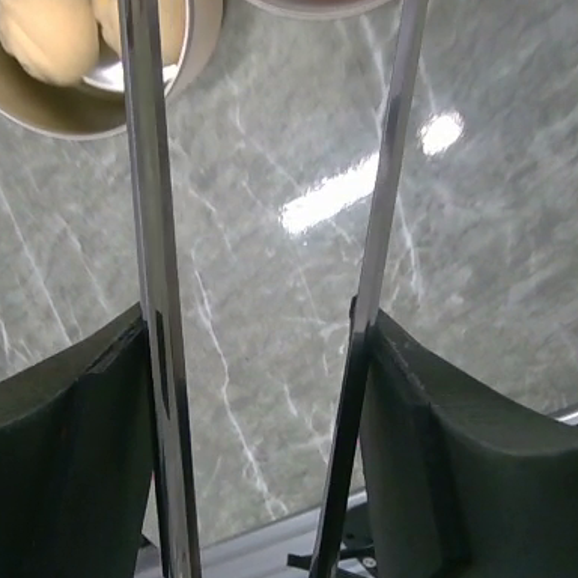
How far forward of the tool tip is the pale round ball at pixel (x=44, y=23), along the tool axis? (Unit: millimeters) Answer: roughly 150 millimeters
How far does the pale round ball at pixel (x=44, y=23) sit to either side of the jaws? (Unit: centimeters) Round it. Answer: left: 10 centimeters
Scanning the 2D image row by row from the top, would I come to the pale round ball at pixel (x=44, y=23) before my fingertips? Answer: yes
